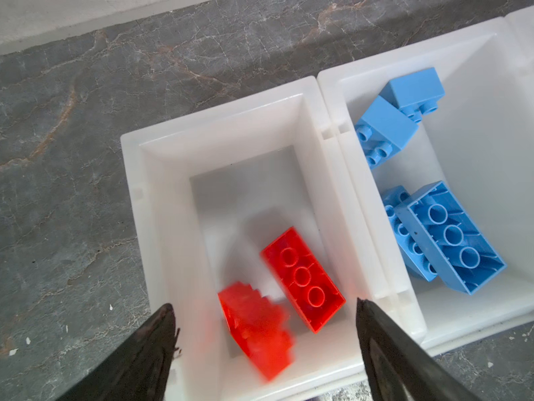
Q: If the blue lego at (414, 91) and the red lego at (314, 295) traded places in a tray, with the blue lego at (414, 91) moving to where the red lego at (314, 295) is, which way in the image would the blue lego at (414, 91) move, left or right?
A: left
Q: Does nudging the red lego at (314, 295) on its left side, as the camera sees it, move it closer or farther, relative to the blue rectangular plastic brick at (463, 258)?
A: closer
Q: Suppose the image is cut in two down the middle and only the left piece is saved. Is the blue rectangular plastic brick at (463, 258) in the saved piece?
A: no
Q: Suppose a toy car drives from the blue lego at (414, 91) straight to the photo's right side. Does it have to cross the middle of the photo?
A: no
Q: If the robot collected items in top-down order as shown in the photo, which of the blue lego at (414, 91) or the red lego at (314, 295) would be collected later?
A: the red lego
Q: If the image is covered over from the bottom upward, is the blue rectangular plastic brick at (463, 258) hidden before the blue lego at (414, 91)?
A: yes
